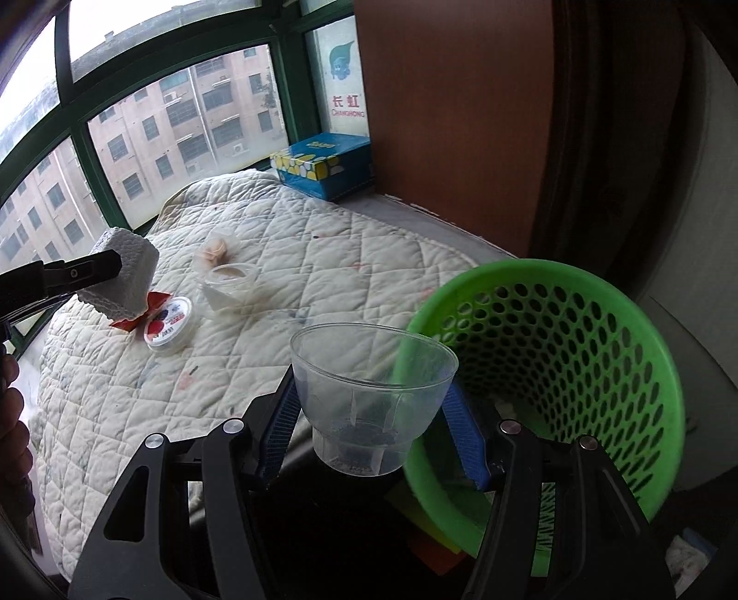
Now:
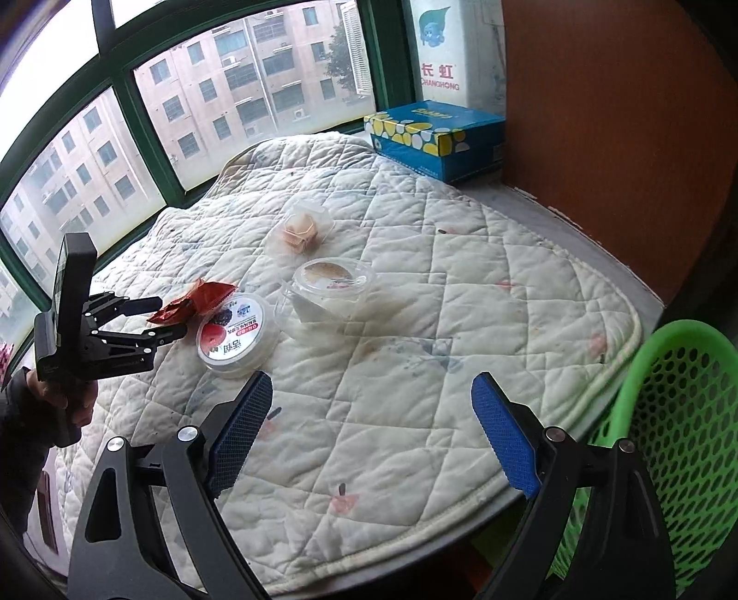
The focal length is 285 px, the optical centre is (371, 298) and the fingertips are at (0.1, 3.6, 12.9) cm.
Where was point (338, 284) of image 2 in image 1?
[230, 278]
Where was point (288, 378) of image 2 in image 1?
[203, 347]
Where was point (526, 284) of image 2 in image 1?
[373, 262]
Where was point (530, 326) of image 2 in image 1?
[370, 290]
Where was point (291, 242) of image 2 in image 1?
[208, 258]
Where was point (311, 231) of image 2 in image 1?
[222, 249]
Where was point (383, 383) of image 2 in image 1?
[261, 339]
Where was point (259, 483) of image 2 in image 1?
[182, 419]
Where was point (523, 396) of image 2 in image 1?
[357, 336]
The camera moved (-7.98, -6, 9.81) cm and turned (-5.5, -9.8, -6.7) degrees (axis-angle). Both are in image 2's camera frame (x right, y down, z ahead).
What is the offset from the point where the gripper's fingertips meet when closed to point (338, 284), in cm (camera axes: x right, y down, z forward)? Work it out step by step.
Same point in image 1: (230, 278)
Lens distortion: too large to triangulate
Depth by eye ≈ 22.8 cm
Right of the camera = (x - centre x) × depth / focal length = (338 - 371) × 22.8 / 285 = -2.6 cm
Down from the camera = (y - centre y) × depth / focal length = (284 - 298) × 22.8 / 285 = -1.1 cm
From the fingertips = (right, down, depth) - fingertips = (-2.6, -1.1, 22.8) - (0.1, 3.6, 12.9) = (-2.7, -4.7, 9.9) cm
Between the fingers? no
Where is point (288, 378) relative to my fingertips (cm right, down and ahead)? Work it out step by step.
Same point in image 1: (203, 347)
Lens distortion: large, but it mostly cancels out here
Corrected for the turn = (203, 347) rotated by (5.5, 9.8, 6.7) degrees = (262, 301)
Parallax in y = 301 - 378 = -77 px
Pixels from centre = 301 - 298 = 3 px
Depth = (focal length × move down - pixels from centre × move ahead) / parallax = (285 × (-6) - 3 × 9.81) / (-77) = (-1710 - 29.43) / (-77) = -1739.43 / (-77) = 22.6 cm
Right of the camera ≈ -7.1 cm
Down from the camera ≈ 6.7 cm
From the fingertips = (right, down, depth) - fingertips = (-7.1, 6.7, 22.6) - (0.1, 3.6, 12.9) = (-7.2, 3.1, 9.7) cm
Between the fingers? no
